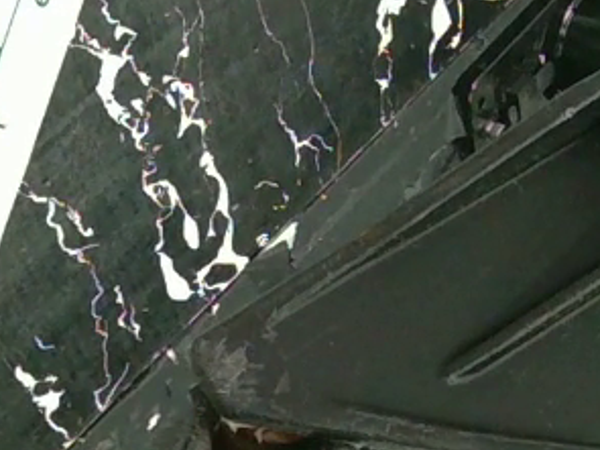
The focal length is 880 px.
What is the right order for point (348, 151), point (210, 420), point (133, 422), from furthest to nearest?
point (348, 151) > point (133, 422) > point (210, 420)

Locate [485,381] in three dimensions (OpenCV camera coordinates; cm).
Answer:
(2.6, 2.2, 12.3)

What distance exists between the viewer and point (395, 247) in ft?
0.418

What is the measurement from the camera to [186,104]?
0.303m

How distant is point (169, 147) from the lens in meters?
0.303

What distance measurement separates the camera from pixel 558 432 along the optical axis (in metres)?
0.121

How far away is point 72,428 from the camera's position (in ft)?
1.003

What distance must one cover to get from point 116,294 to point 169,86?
0.073 m

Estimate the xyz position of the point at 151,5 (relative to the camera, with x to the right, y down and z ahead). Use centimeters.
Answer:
(-4.6, -6.7, 27.8)

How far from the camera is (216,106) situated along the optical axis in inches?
12.34

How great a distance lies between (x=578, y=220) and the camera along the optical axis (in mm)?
129

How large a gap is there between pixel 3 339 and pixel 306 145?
0.148m

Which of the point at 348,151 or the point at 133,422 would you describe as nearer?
the point at 133,422

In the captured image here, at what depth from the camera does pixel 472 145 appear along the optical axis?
0.466 m

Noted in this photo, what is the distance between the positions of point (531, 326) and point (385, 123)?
0.939 feet

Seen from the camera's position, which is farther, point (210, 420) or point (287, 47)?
point (287, 47)

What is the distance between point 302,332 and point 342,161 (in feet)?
0.870

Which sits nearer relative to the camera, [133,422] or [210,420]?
[210,420]

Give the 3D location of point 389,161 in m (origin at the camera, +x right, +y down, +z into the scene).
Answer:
(0.041, -0.028, 0.415)

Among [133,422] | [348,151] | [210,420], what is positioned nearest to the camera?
[210,420]

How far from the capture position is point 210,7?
0.975 feet

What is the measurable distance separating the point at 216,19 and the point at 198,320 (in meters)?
0.115

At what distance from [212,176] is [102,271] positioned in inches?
2.18
